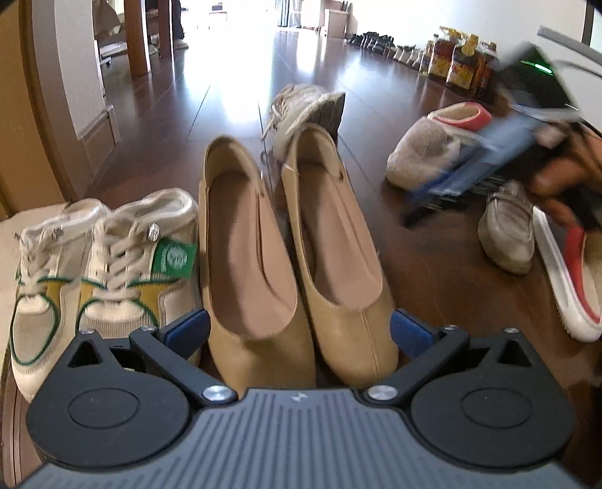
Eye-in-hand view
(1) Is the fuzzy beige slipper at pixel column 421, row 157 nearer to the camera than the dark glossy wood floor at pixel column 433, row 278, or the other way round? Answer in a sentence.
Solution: The closer one is the dark glossy wood floor.
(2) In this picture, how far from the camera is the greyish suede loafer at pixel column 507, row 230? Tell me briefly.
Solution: Estimated at 287 millimetres.
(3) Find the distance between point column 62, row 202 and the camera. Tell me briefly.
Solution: Approximately 305 millimetres.
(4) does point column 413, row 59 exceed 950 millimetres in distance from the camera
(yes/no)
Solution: yes
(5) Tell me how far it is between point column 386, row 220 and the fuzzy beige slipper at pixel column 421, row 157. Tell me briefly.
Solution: ~132 millimetres
